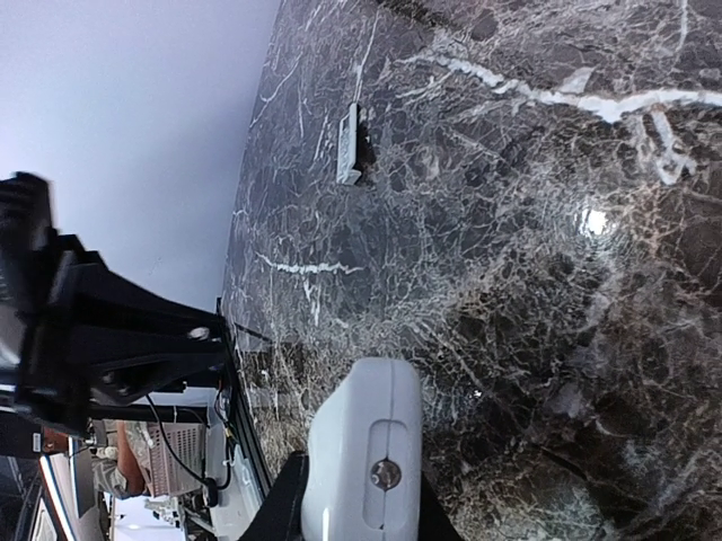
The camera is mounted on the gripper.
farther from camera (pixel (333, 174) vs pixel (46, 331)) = Pixel (333, 174)
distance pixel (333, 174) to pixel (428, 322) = 5.8 in
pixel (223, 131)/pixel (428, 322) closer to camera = Pixel (428, 322)
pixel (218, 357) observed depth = 7.2 in
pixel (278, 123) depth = 17.5 in
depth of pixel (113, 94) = 22.3 in
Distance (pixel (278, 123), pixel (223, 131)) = 10.8 in
